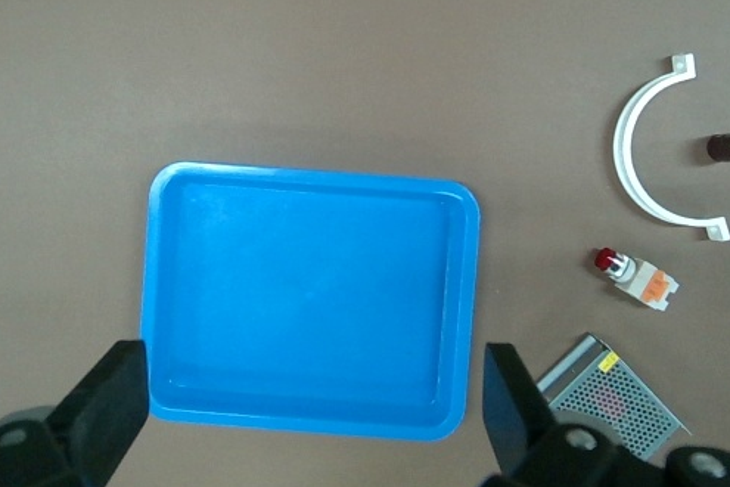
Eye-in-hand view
1. Quick check: width of the blue tray near x=308, y=295?
[1] 13.1 inches [2] 32.6 inches [3] 8.3 inches [4] 20.7 inches
1
2. How far is it from the white curved strip near x=682, y=64 over to the blue tray near x=308, y=295?
[1] 18.0 inches [2] 12.3 inches
1
3. Find the depth of the blue tray near x=308, y=295.
[1] 6.6 inches [2] 23.6 inches [3] 12.5 inches
2
4. Estimate how far from the lens the white curved strip near x=682, y=64 is.
[1] 12.6 inches [2] 23.2 inches
2
